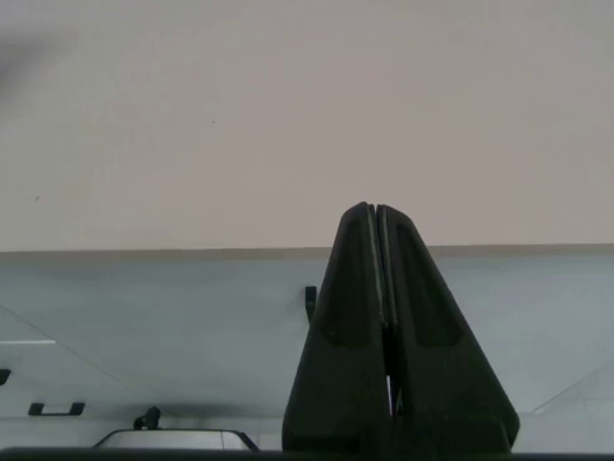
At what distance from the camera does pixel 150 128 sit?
433 millimetres

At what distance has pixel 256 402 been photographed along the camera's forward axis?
2.730 feet

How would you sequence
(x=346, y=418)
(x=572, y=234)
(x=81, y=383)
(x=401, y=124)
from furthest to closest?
(x=81, y=383) > (x=401, y=124) > (x=572, y=234) > (x=346, y=418)

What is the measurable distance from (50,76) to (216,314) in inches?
13.03

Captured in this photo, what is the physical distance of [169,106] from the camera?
17.79 inches

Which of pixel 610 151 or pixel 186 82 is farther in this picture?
pixel 186 82

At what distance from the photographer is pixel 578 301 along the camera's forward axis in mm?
398

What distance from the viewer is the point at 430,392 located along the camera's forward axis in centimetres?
6.8

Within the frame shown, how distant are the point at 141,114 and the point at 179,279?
178 mm

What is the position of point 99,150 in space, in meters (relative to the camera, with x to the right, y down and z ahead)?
(-0.199, -0.077, 0.419)

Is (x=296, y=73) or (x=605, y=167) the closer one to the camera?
(x=605, y=167)

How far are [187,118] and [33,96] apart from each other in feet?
0.591

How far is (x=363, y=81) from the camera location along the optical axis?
46.0 centimetres

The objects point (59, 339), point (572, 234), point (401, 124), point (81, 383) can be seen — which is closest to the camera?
point (572, 234)

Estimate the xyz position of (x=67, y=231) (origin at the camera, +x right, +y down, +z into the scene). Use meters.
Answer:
(-0.199, 0.001, 0.365)

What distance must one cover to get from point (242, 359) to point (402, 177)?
1.248 feet

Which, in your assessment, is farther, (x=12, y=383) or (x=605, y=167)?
(x=12, y=383)

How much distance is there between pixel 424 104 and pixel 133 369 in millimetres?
581

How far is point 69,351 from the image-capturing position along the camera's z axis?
1.988 feet

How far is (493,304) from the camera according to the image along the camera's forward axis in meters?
0.409

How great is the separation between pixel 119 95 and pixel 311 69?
21.1 centimetres

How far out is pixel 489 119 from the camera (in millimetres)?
409

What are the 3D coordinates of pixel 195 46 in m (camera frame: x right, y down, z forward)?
(-0.134, -0.222, 0.517)
